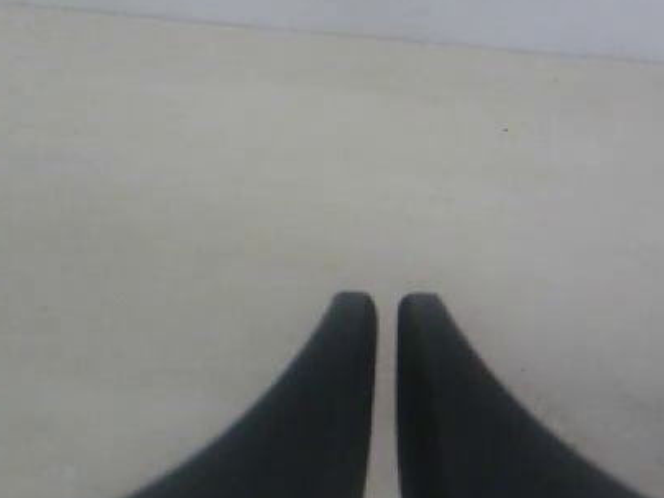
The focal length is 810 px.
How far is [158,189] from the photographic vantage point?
505 millimetres

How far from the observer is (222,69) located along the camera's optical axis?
0.64 meters

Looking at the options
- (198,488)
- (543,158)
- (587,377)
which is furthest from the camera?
(543,158)

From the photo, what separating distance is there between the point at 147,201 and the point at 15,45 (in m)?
0.27

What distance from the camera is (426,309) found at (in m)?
0.11

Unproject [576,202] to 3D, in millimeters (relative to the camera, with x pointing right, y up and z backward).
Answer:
(152, 28, -494)

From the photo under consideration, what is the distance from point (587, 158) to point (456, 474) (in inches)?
19.62

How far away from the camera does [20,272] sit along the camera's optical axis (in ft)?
1.46

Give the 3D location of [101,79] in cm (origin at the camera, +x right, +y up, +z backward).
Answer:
(-17.5, 12.9, -62.4)

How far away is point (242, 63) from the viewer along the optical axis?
65.3 cm

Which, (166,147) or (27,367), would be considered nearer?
(27,367)

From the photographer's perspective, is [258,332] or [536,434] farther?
[258,332]

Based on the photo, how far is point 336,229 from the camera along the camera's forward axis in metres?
0.47

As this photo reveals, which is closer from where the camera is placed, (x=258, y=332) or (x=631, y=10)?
(x=258, y=332)

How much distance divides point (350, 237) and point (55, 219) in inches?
6.67

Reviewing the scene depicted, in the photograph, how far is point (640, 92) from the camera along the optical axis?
24.33 inches

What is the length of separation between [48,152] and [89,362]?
0.660ft

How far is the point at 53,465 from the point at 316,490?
0.31 metres

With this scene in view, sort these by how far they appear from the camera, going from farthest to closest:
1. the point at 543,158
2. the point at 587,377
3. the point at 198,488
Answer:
the point at 543,158
the point at 587,377
the point at 198,488

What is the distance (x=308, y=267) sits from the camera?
0.44 metres

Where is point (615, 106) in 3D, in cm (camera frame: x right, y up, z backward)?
(21.7, 10.9, -60.0)

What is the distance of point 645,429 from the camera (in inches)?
14.00

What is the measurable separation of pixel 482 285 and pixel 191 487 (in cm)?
37.3
